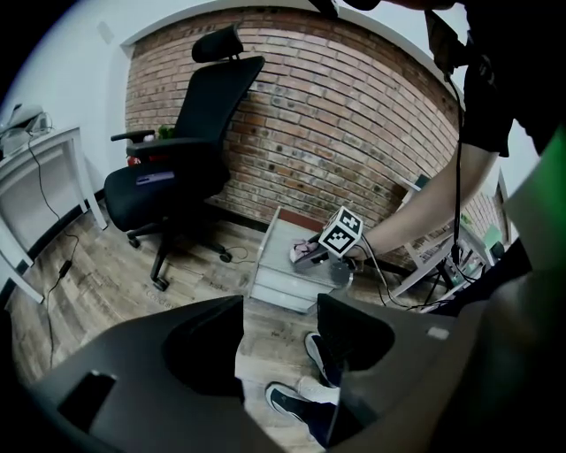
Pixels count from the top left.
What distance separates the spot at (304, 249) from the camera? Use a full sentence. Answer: The range from the camera to the spot at (304, 249) is 375 mm.
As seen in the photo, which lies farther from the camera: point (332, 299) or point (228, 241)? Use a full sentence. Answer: Out of point (332, 299) and point (228, 241), the one further from the camera is point (228, 241).
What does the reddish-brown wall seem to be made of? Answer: Bricks
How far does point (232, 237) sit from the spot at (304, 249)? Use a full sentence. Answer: The real-world distance between the spot at (304, 249) and point (232, 237) is approximately 681 mm.
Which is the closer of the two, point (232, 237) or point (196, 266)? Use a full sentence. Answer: Between point (232, 237) and point (196, 266), the one that comes first in depth is point (196, 266).
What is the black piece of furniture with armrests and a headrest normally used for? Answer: It is an office chair, used for sitting on, usually at a desk.
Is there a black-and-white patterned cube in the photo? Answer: Yes, there is.
